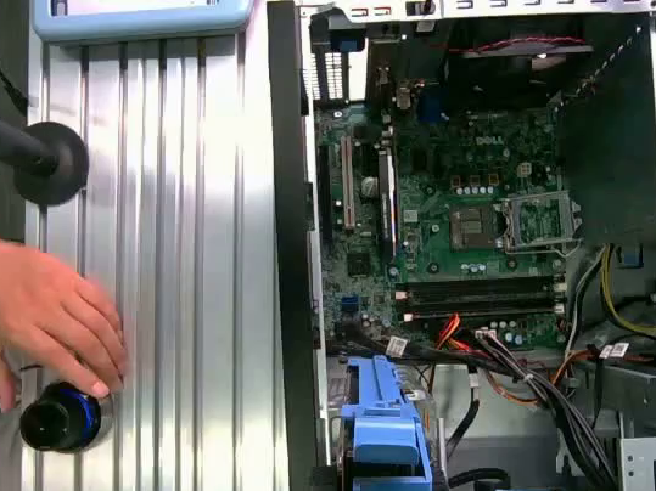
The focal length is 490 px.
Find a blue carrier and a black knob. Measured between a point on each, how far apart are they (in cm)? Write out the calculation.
Blue carrier: at (386, 468), depth ≈ 13.0 cm
Black knob: at (60, 419), depth ≈ 42.9 cm
Offset across the image ≈ 27.6 cm
Depth offset = 42.9 - 13.0 = 29.9 cm
Distance = √(offset across the image² + depth offset²) = √(27.6² + 29.9²) = 40.7 cm
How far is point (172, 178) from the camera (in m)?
0.482
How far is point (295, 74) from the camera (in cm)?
30.5
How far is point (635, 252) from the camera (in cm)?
46.9
